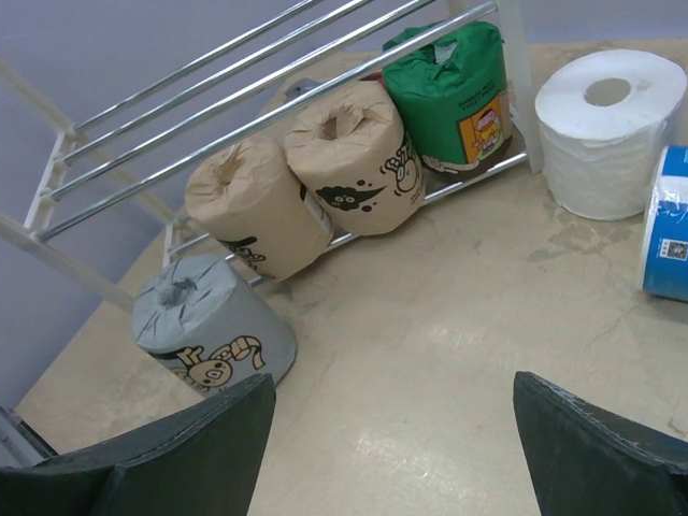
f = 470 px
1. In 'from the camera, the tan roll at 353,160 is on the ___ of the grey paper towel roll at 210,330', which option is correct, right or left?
right
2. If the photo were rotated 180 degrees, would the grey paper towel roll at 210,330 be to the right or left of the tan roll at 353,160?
right
